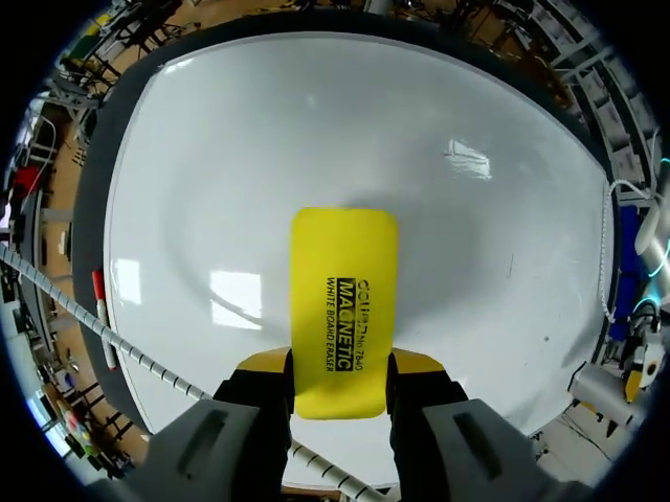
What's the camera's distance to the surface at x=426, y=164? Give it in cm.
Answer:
It's roughly 16.0 cm from the lens.
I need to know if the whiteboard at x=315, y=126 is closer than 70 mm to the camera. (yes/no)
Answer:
no
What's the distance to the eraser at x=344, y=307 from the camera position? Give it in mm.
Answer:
I'd estimate 87 mm.
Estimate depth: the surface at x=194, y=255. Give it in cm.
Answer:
That's 15.7 cm.
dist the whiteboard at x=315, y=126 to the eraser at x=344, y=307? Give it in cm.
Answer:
Somewhere around 14.5 cm.
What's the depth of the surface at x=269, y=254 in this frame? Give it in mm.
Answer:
Close to 160 mm.
